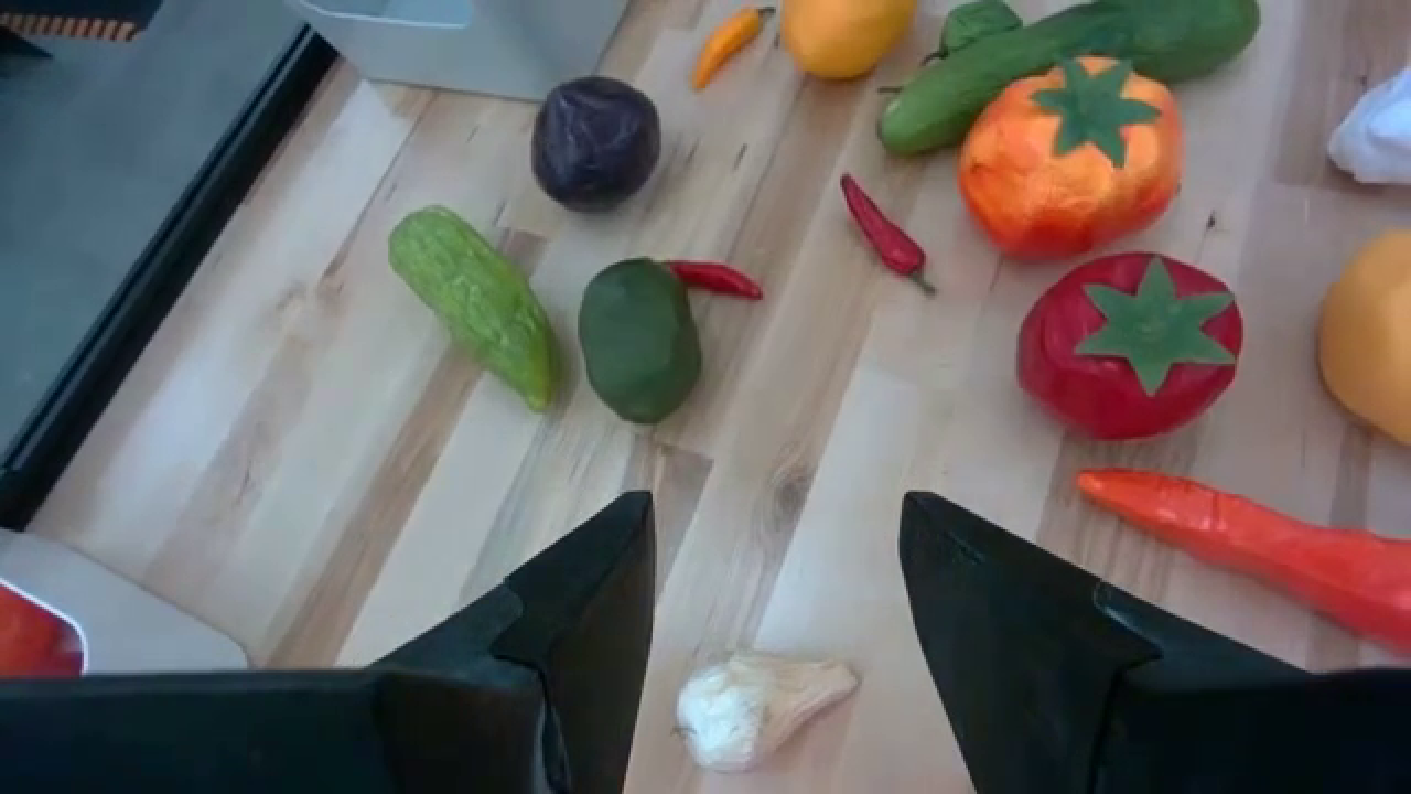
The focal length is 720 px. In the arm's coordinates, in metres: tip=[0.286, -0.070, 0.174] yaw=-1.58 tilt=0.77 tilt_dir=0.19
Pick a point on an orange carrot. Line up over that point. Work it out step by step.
Orange carrot: at (1339, 565)
Going straight down, the gripper lands at: (831, 639)
Error right in the image ~ 0.161 m
Error up in the image ~ 0.015 m
Image right, in the arm's axes = (cos(yaw), sin(yaw)) = (cos(-1.58), sin(-1.58)) = (-0.009, -1.000)
Image up, in the arm's axes = (-sin(yaw), cos(yaw)) = (1.000, -0.009)
Move = error right * image right + error up * image up = 0.161 * (-0.009, -1.000) + 0.015 * (1.000, -0.009) = (0.014, -0.161) m
Target = tip + move = (0.286, -0.070) + (0.014, -0.161) = (0.300, -0.231) m
Length of the move = sqrt(0.014**2 + (-0.161)**2) = 0.162 m
Already lined up (within 0.02 m)? 0.162 >= 0.02, so no
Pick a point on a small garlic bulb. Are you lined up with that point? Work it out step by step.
Small garlic bulb: at (746, 702)
Going straight down, the gripper lands at: (831, 639)
Error right in the image ~ -0.028 m
Error up in the image ~ -0.022 m
Image right, in the arm's axes = (cos(yaw), sin(yaw)) = (cos(-1.58), sin(-1.58)) = (-0.009, -1.000)
Image up, in the arm's axes = (-sin(yaw), cos(yaw)) = (1.000, -0.009)
Move = error right * image right + error up * image up = -0.028 * (-0.009, -1.000) + (-0.022) * (1.000, -0.009) = (-0.022, 0.028) m
Target = tip + move = (0.286, -0.070) + (-0.022, 0.028) = (0.264, -0.042) m
Length of the move = sqrt((-0.022)**2 + 0.028**2) = 0.036 m
Lined up (within 0.02 m)? 0.036 >= 0.02, so no
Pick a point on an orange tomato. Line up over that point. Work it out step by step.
Orange tomato: at (1054, 199)
Going straight down, the gripper lands at: (831, 639)
Error right in the image ~ 0.096 m
Error up in the image ~ 0.151 m
Image right, in the arm's axes = (cos(yaw), sin(yaw)) = (cos(-1.58), sin(-1.58)) = (-0.009, -1.000)
Image up, in the arm's axes = (-sin(yaw), cos(yaw)) = (1.000, -0.009)
Move = error right * image right + error up * image up = 0.096 * (-0.009, -1.000) + 0.151 * (1.000, -0.009) = (0.150, -0.097) m
Target = tip + move = (0.286, -0.070) + (0.150, -0.097) = (0.436, -0.167) m
Length of the move = sqrt(0.150**2 + (-0.097)**2) = 0.179 m
Already lined up (within 0.02 m)? 0.179 >= 0.02, so no
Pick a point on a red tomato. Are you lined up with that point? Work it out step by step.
Red tomato: at (1085, 384)
Going straight down, the gripper lands at: (831, 639)
Error right in the image ~ 0.092 m
Error up in the image ~ 0.075 m
Image right, in the arm's axes = (cos(yaw), sin(yaw)) = (cos(-1.58), sin(-1.58)) = (-0.009, -1.000)
Image up, in the arm's axes = (-sin(yaw), cos(yaw)) = (1.000, -0.009)
Move = error right * image right + error up * image up = 0.092 * (-0.009, -1.000) + 0.075 * (1.000, -0.009) = (0.074, -0.093) m
Target = tip + move = (0.286, -0.070) + (0.074, -0.093) = (0.360, -0.163) m
Length of the move = sqrt(0.074**2 + (-0.093)**2) = 0.119 m
Lined up (within 0.02 m)? 0.119 >= 0.02, so no
